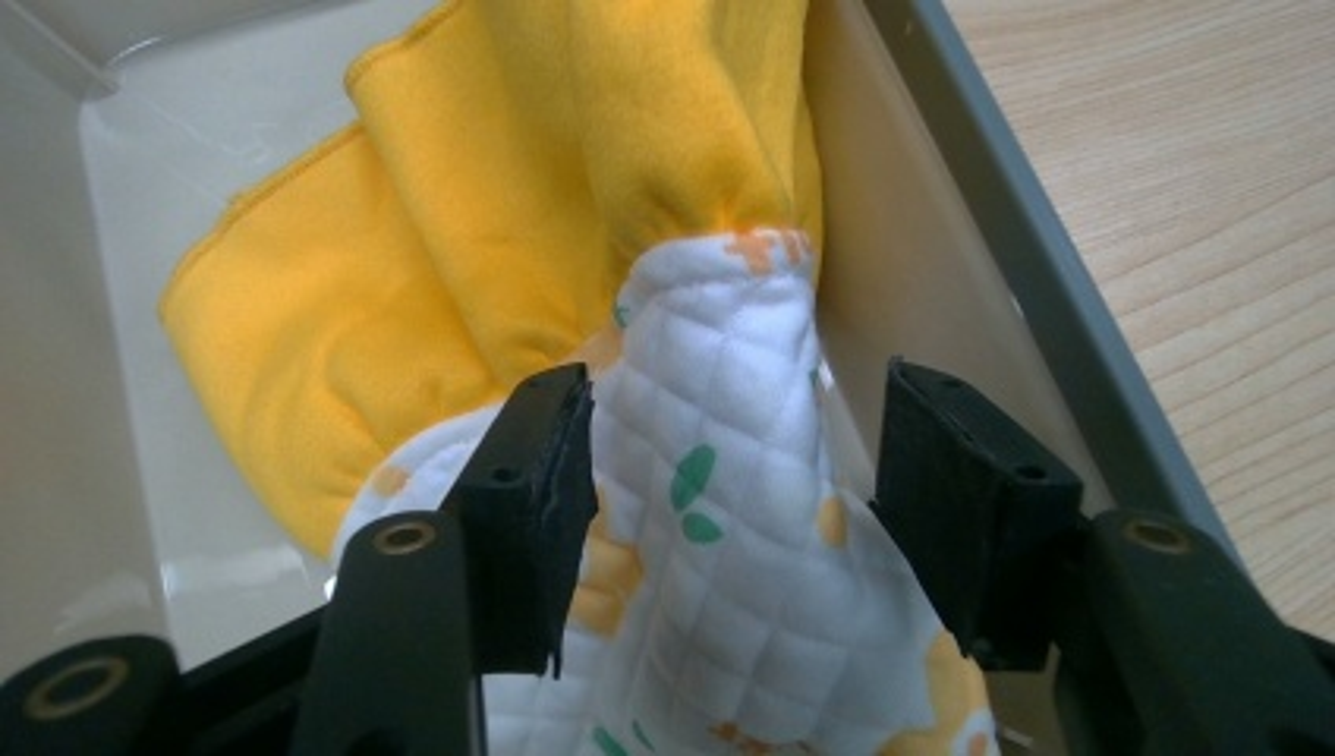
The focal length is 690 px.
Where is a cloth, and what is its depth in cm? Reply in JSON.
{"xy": [558, 124], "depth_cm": 11.6}
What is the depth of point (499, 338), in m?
0.133
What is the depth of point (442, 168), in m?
0.134
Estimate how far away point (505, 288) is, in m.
0.133
